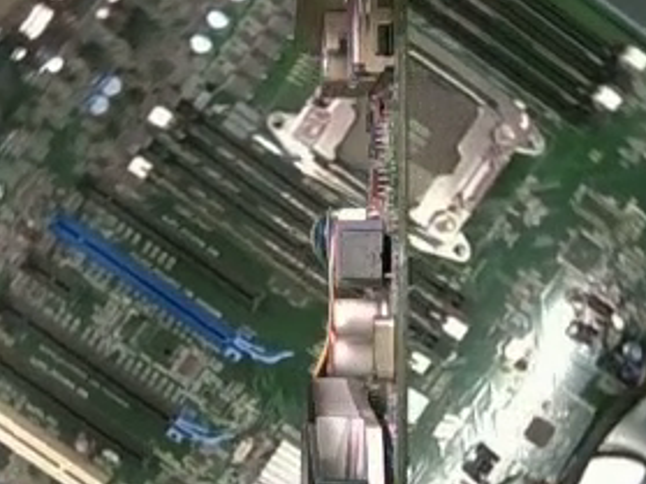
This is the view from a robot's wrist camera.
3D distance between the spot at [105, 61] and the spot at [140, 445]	16 cm
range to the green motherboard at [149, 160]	38 cm
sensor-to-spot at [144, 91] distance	39 cm
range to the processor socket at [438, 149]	39 cm
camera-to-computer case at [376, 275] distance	No computer case in this image
